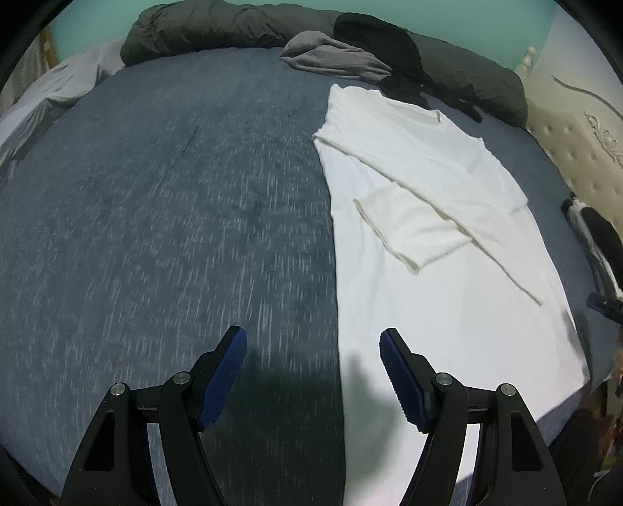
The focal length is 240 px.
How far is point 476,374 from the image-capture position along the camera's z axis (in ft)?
0.571

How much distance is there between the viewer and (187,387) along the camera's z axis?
0.065 meters

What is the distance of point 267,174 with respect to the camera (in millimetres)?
241

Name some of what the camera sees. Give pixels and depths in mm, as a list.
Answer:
- white shirt (448, 273): 226 mm

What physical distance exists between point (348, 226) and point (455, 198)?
168mm

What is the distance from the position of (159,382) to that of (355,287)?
0.557 feet

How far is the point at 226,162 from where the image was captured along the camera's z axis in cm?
23.7

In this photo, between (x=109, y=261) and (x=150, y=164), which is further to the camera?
(x=150, y=164)

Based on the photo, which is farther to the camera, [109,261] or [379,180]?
[379,180]

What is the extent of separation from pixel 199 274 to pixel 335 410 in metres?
0.144

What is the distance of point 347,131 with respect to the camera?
0.283 meters

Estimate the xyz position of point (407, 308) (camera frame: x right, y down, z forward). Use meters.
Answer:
(0.084, 0.037, 0.197)

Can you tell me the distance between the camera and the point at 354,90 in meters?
0.384

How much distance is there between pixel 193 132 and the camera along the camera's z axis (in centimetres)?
25.5

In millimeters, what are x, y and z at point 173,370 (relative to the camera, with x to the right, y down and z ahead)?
(-95, 73, 137)

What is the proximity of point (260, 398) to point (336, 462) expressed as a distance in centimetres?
7.3

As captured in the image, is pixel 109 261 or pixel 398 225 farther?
pixel 398 225

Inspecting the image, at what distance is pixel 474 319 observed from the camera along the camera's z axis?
203 millimetres
